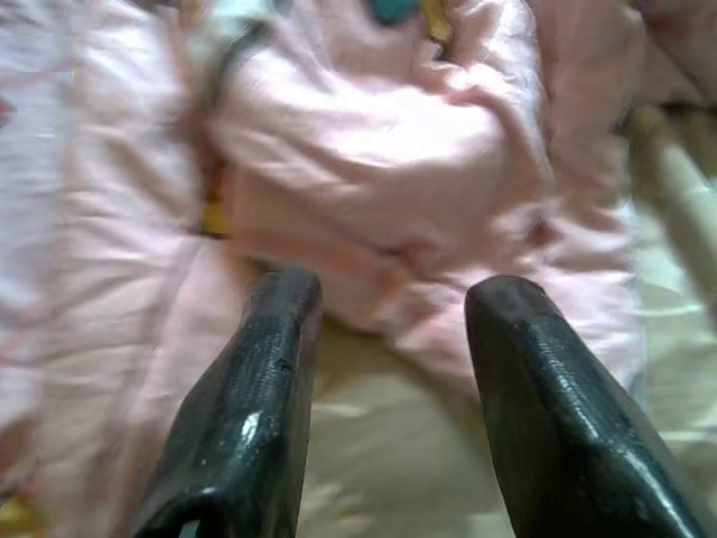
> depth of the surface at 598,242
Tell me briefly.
Roughly 23.9cm.
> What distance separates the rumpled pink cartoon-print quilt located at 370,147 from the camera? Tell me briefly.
About 20.7cm.
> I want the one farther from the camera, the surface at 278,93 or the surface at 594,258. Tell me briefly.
Looks like the surface at 594,258.
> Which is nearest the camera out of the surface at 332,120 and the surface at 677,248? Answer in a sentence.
The surface at 332,120 is closer to the camera.
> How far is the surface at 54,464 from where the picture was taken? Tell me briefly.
Approximately 18.1cm.
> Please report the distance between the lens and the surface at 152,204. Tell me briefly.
About 20.9cm from the camera.
